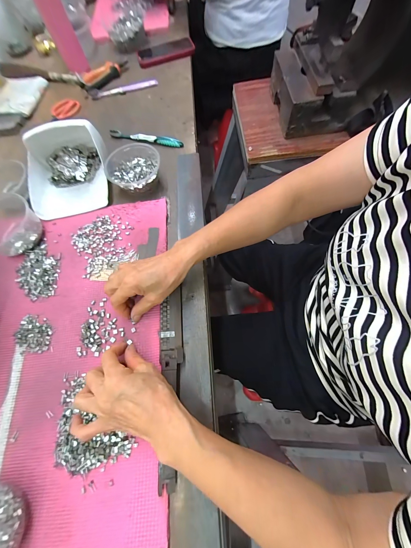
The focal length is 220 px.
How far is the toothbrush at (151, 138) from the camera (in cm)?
50.4
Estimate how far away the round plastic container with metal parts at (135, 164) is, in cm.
43.7
